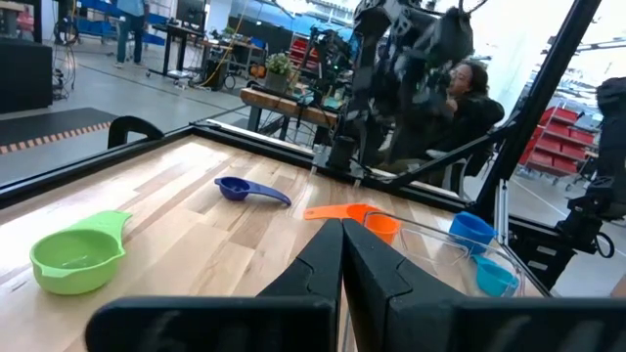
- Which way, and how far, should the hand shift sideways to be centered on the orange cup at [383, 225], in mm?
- 93 millimetres to the right.
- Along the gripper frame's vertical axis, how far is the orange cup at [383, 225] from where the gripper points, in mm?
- It's 174 millimetres down.
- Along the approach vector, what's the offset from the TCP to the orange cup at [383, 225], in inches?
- 13.0 inches ahead.
